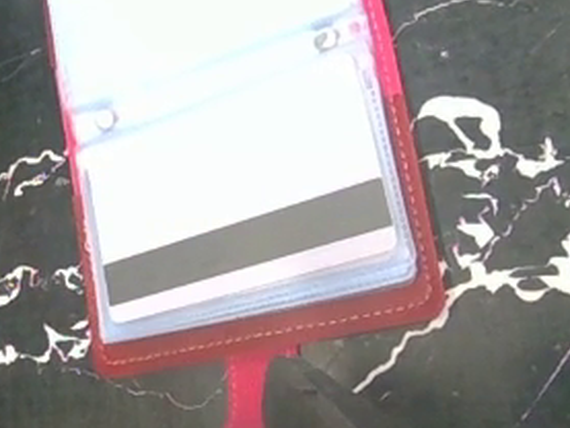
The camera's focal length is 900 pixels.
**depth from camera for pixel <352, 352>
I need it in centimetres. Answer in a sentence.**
The camera is separated from pixel <352, 352> by 24.0 cm.

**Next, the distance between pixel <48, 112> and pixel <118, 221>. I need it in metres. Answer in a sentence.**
The distance of pixel <48, 112> from pixel <118, 221> is about 0.053 m.

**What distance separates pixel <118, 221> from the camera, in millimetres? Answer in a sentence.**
The range from the camera to pixel <118, 221> is 262 mm.

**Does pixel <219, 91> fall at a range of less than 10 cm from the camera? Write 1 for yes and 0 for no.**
0

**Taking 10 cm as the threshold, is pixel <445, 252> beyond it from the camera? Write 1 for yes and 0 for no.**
1

